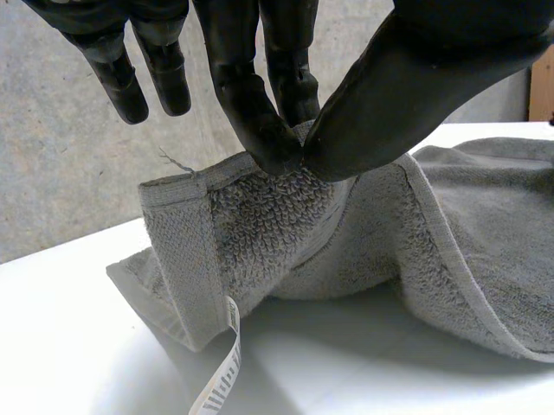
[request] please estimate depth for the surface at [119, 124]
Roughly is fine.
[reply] 60 cm.
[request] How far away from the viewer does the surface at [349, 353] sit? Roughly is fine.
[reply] 24 cm.
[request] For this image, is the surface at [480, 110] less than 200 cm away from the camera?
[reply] Yes.
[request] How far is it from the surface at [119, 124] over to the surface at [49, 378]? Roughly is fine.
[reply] 44 cm.
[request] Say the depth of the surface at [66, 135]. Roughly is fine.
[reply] 56 cm.
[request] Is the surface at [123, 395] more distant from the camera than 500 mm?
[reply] No.
